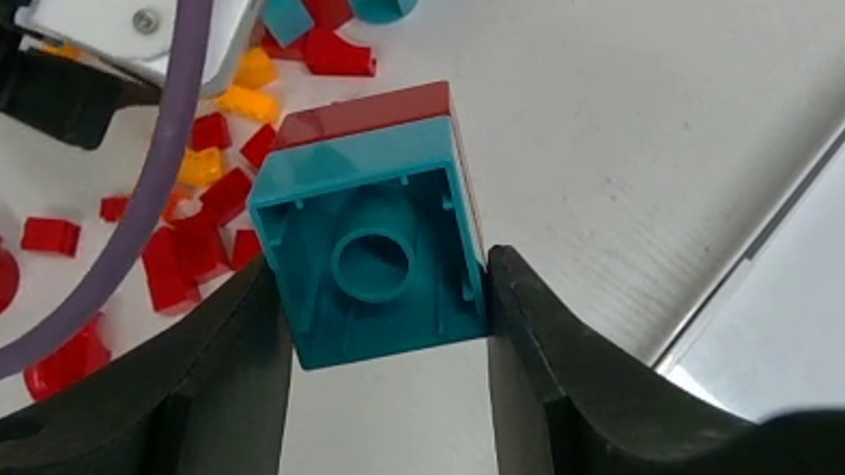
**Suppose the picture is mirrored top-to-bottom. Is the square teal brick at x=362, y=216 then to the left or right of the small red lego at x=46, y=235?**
right

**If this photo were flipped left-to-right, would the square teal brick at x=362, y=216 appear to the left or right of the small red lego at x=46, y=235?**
left

